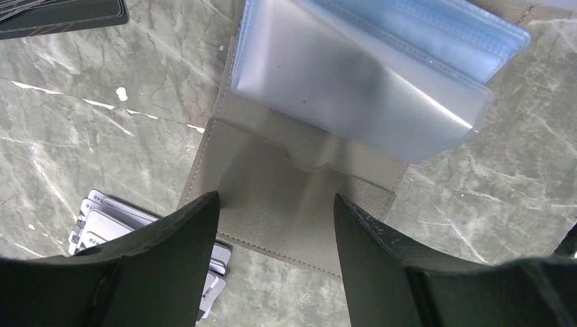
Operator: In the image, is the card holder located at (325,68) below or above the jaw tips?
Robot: Above
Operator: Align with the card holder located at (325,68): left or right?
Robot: Right
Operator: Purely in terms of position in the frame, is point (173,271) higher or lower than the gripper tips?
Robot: Lower
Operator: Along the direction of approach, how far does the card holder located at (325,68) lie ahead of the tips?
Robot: About 0.8 in
